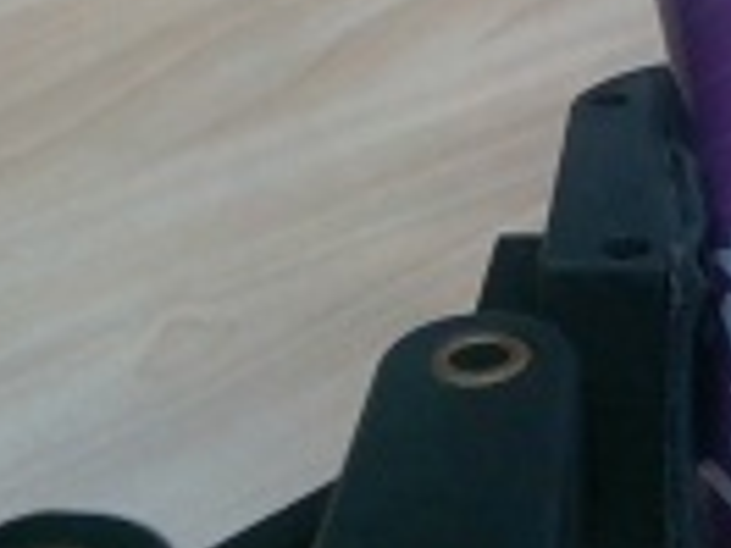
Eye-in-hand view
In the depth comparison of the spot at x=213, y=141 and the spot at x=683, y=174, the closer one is the spot at x=683, y=174.
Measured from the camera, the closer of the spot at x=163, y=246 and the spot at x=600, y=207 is the spot at x=600, y=207.
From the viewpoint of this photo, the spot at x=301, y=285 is 28 centimeters away.
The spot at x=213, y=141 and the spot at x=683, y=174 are 22 centimeters apart.
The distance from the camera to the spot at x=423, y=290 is 28 centimeters.
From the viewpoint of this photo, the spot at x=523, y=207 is 29 centimeters away.
